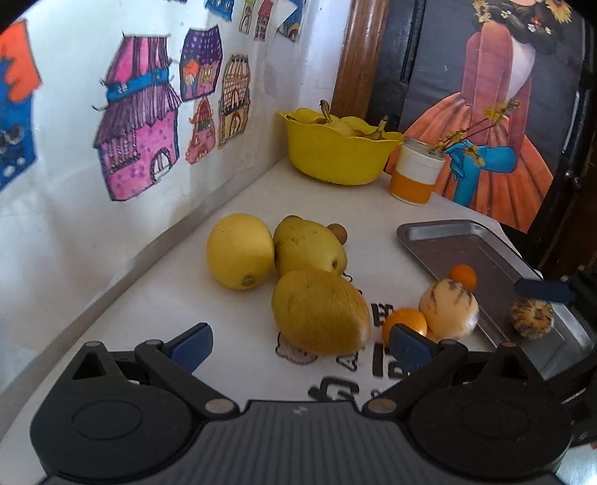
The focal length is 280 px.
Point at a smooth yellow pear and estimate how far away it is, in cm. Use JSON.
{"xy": [303, 244], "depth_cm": 20.3}
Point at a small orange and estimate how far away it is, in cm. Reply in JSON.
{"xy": [461, 273], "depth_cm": 25.2}
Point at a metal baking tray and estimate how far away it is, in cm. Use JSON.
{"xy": [442, 244], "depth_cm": 34.0}
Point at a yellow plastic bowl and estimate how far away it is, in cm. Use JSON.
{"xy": [320, 152], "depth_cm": 38.2}
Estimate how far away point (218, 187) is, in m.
0.285
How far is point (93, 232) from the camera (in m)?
0.129
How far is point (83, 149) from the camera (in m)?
0.105
